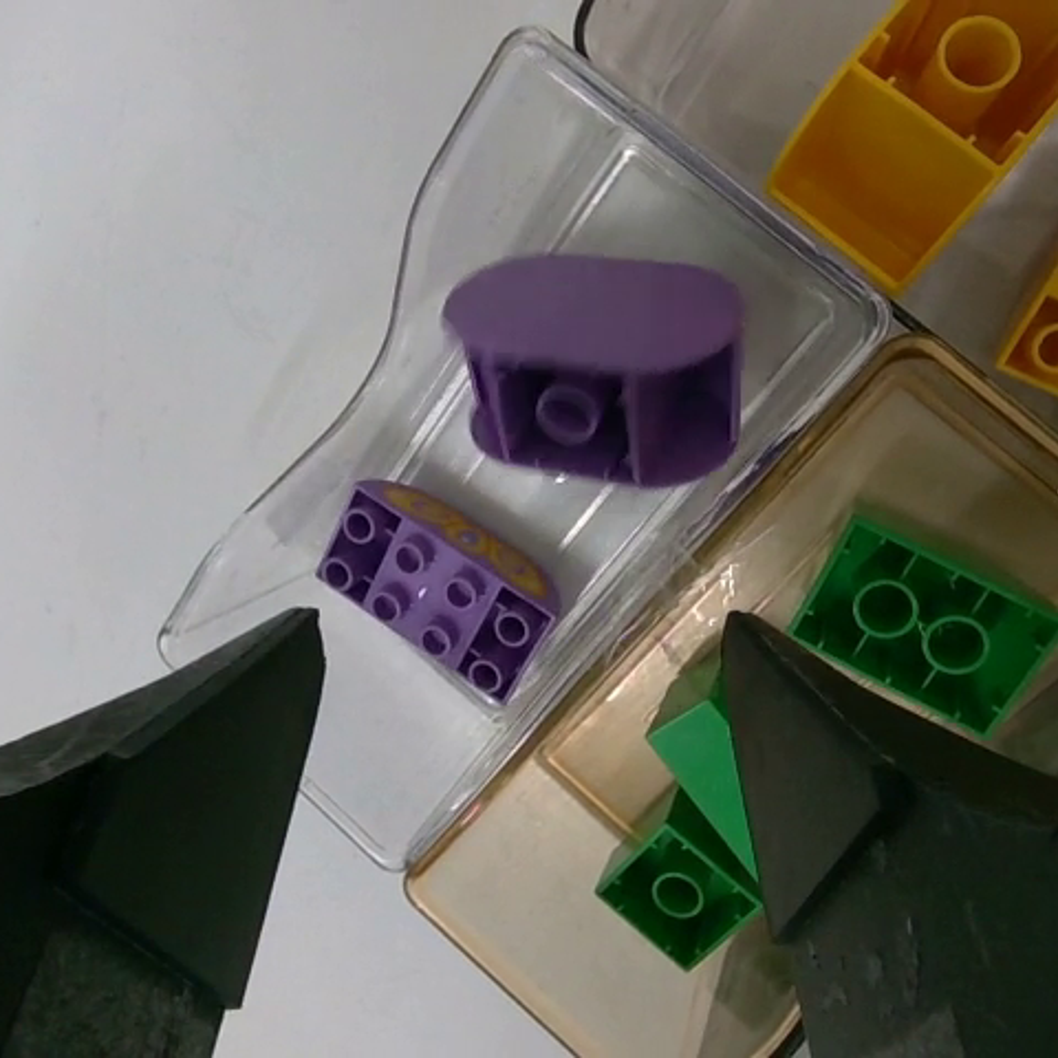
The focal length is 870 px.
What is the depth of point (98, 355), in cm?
27.2
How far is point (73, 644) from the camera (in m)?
0.306
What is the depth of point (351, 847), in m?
0.284
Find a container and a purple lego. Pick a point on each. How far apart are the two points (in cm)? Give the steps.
Container: pixel (549, 164), depth ~ 21.0 cm
Purple lego: pixel (437, 578), depth ~ 22.6 cm
Difference across the image ~ 10.6 cm
Depth difference = 22.6 - 21.0 = 1.6 cm
Total distance = sqrt(difference across the image**2 + depth difference**2) = sqrt(10.6**2 + 1.6**2) = 10.7 cm
